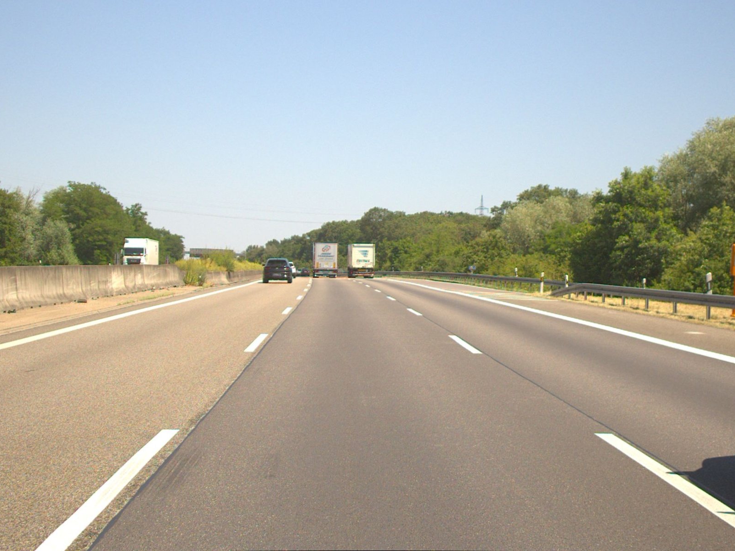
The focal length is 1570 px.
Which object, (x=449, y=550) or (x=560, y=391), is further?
(x=560, y=391)

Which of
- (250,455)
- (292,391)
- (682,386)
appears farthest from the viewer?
(682,386)

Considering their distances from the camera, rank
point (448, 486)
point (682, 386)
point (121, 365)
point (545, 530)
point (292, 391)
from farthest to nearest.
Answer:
point (121, 365) > point (682, 386) > point (292, 391) > point (448, 486) > point (545, 530)

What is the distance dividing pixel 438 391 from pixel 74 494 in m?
8.33

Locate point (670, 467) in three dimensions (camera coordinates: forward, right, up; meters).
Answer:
(11.50, 2.21, -1.39)

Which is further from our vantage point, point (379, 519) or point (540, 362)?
point (540, 362)

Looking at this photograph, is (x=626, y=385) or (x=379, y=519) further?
(x=626, y=385)

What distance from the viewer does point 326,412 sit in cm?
1502

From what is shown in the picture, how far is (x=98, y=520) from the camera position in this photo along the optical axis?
8.91 m

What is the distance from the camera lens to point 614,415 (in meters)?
15.2

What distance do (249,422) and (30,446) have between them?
2562mm

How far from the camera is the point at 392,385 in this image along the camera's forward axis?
18275 millimetres

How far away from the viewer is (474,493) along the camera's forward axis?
9940mm

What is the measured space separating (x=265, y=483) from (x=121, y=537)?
7.14 feet

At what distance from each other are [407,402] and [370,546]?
7956 mm

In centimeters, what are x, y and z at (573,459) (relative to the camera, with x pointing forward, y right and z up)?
(1184, 155, -138)

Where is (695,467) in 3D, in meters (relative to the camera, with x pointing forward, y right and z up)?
(11.48, 2.39, -1.39)

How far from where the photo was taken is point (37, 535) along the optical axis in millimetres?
8471

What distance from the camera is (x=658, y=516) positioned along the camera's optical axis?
9.42m

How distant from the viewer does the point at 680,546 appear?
8286mm

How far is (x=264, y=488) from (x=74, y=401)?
6.11 metres

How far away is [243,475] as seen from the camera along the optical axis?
10.9m

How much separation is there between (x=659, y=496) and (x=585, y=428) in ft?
12.4
